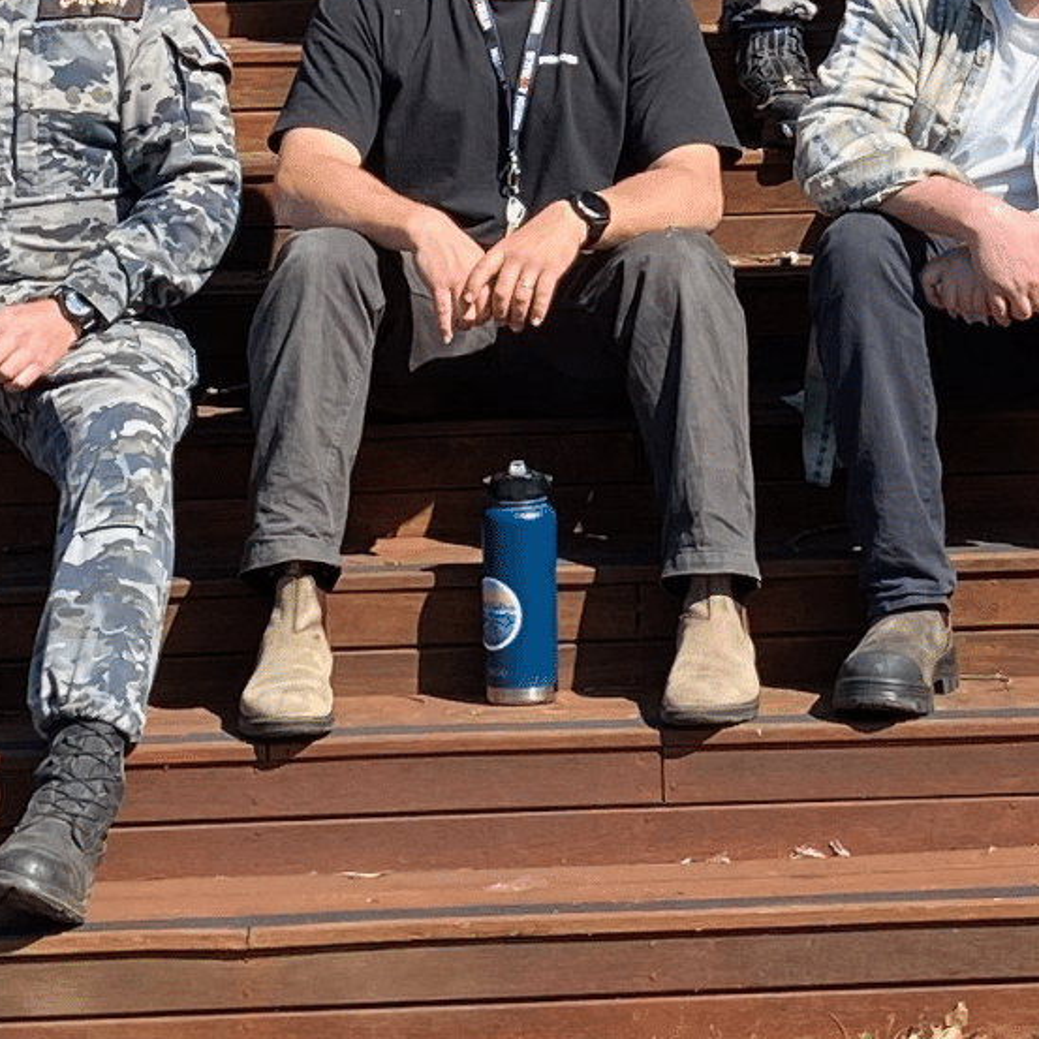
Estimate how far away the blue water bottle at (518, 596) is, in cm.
373.2
